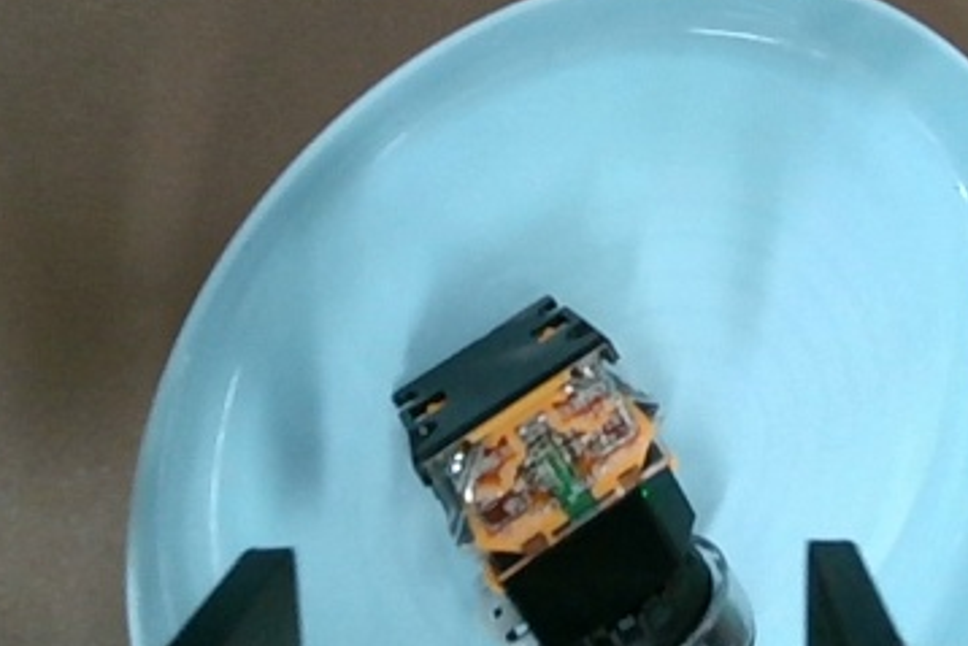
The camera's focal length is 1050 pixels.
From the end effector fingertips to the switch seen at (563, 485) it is 1.8 centimetres.
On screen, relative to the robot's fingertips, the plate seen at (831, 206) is higher.
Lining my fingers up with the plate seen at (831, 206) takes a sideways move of 5.0 centimetres right.
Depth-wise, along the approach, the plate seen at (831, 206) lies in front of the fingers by 4.2 centimetres.
